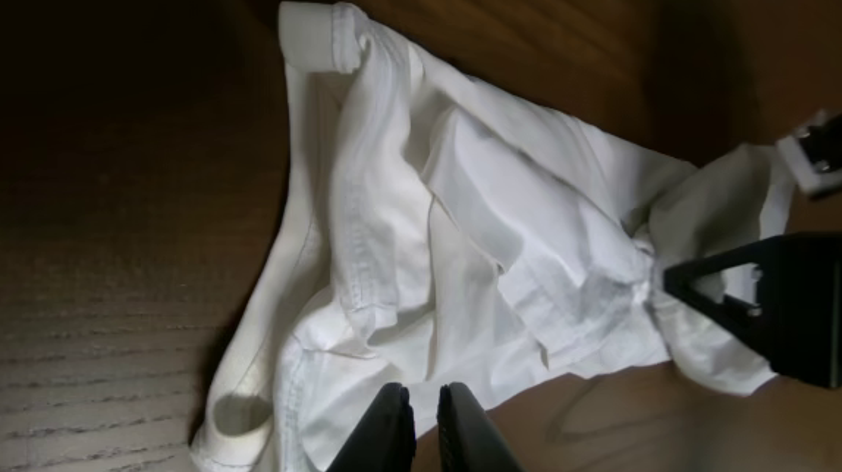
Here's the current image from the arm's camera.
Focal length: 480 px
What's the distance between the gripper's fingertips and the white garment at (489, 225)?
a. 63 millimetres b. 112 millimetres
b. 112 millimetres
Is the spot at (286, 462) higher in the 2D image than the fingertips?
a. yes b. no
b. no
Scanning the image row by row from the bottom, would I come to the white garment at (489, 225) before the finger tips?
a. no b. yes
a. no
